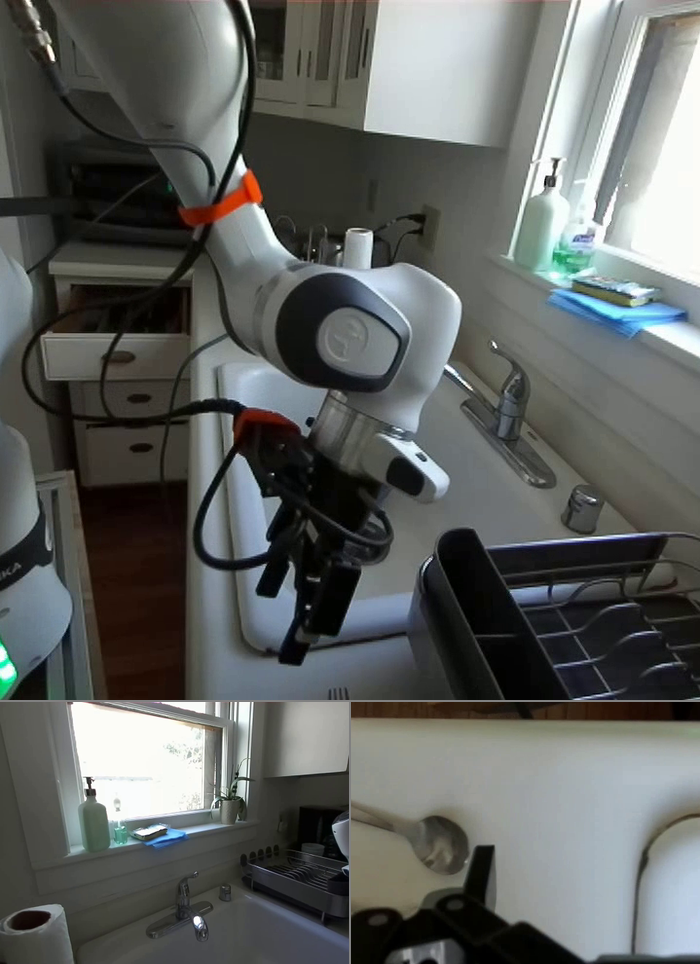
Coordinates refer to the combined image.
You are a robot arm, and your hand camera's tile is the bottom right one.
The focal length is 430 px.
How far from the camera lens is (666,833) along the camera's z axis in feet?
0.668

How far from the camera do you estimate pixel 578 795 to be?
0.731 feet

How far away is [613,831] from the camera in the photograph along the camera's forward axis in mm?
217

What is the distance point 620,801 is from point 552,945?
0.451 ft

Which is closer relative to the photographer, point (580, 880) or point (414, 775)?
point (580, 880)

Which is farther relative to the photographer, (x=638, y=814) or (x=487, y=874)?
(x=638, y=814)

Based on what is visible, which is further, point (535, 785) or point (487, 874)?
point (535, 785)

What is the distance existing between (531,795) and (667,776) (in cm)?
7.0

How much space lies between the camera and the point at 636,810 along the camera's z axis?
0.215 metres

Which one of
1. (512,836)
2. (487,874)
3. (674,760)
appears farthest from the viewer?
(512,836)

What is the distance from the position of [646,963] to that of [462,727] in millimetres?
184

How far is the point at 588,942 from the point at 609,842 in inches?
2.02

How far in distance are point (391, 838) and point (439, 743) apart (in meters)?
0.062

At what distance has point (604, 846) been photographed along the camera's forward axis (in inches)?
8.59

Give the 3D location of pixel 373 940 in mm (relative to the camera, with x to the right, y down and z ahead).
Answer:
(-35, 25, 101)

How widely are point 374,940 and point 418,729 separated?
17.5cm

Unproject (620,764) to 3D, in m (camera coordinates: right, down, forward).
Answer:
(0.048, -0.035, 0.217)

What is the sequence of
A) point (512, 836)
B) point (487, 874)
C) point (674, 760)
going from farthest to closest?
point (512, 836), point (674, 760), point (487, 874)

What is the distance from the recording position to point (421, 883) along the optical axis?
246 mm

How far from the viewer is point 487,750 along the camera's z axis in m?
0.238

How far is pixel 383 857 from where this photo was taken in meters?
0.253

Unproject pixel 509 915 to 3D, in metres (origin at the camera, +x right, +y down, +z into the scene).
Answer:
(-0.008, 0.043, 0.231)

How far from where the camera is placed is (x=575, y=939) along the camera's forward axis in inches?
8.69
